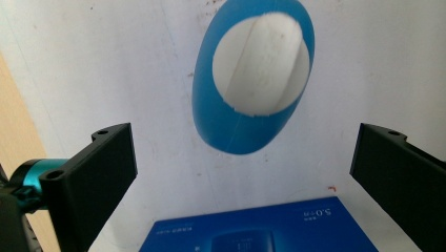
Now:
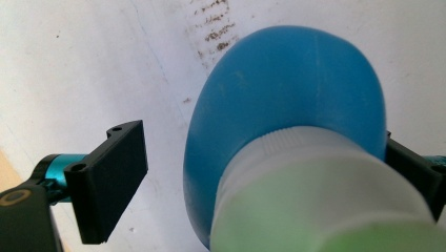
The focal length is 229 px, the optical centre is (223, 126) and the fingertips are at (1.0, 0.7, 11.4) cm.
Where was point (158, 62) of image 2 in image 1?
[171, 39]
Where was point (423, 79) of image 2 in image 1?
[383, 79]
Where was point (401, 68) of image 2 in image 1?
[367, 68]
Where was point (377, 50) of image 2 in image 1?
[348, 51]
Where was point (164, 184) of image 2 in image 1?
[161, 147]
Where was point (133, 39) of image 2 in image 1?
[153, 18]
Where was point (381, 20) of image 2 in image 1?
[352, 27]
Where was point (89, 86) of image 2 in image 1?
[111, 53]
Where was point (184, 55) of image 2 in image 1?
[194, 36]
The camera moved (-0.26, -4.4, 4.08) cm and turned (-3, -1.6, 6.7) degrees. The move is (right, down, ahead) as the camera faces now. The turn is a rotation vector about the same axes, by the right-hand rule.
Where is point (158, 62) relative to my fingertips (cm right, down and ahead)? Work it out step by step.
Match in image 1: (171, 39)
Lens distortion: small
With the camera's turn undone = (171, 39) rotated by (3, 1.6, -6.7) degrees = (166, 32)
Shift in y = 32 - 62 = -30 px
Pixels from centre = 32 - 126 = -94 px
Depth = (focal length × move down - pixels from centre × move ahead) / shift = (229 × (-4.4) - (-94) × 4.08) / (-30) = (-1007.6 - (-383.52)) / (-30) = -624.08 / (-30) = 20.8 cm
Right of the camera = (x - centre x) × depth / focal length = (158 - 223) × 20.8 / 229 = -5.9 cm
Down from the camera = (y - centre y) × depth / focal length = (62 - 126) × 20.8 / 229 = -5.8 cm
From the fingertips = (right, down, depth) - fingertips = (-5.9, -5.8, 20.8) - (1.0, 0.7, 11.4) = (-6.9, -6.5, 9.4) cm
Is that point where the fingertips would close? no
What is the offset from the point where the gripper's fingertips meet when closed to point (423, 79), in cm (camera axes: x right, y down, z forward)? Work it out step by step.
Match in image 1: (383, 79)
Lens distortion: small
With the camera's turn undone = (383, 79) rotated by (3, 1.6, -6.7) degrees = (388, 46)
Shift in x = 388 - 423 = -35 px
Pixels from centre = 388 - 223 = 165 px
Depth = (focal length × move right - pixels from centre × move ahead) / shift = (229 × (-0.26) - 165 × 4.08) / (-35) = (-59.54 - 673.2) / (-35) = -732.74 / (-35) = 20.9 cm
Right of the camera ≈ 18.5 cm
Down from the camera ≈ -4.3 cm
From the fingertips = (right, down, depth) - fingertips = (18.5, -4.3, 20.9) - (1.0, 0.7, 11.4) = (17.5, -5.0, 9.5) cm
Is that point where the fingertips would close? no
